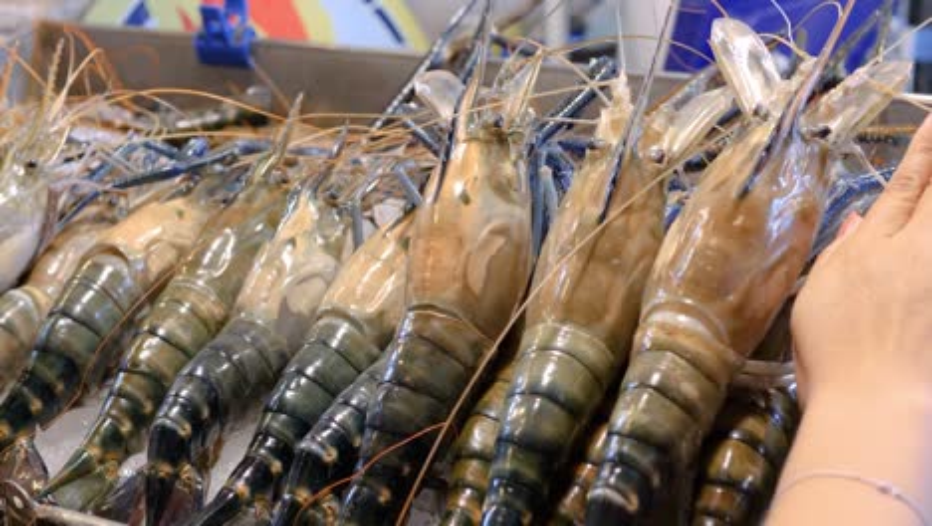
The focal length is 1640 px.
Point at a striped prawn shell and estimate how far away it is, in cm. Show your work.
Pixel: (170, 339)
Edges: (66, 503), (269, 184)
Apparent size = √((269 − 66)² + (503 − 184)²) = 378 px
Actual size ≈ 19.0 cm
Depth = focal length × actual size ÷ apparent size = 1640 × 19.0 ÷ 378 = 82.4 cm
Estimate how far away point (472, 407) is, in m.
0.731
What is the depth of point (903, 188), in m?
0.654
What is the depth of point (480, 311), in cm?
73.9
